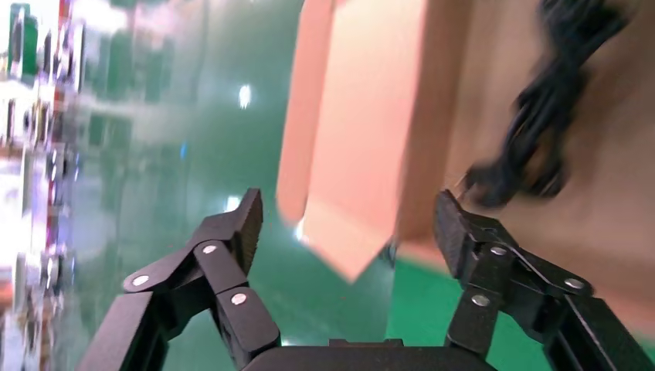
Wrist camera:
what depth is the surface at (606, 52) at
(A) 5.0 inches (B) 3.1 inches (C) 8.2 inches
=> C
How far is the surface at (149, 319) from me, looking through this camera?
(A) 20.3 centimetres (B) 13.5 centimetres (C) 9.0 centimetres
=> C
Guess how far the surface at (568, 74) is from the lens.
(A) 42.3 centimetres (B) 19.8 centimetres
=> B
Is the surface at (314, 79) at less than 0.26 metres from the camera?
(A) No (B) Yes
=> A
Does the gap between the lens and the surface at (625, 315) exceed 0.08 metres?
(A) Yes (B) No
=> A
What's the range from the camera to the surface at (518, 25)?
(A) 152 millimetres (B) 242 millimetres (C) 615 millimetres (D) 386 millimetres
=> B
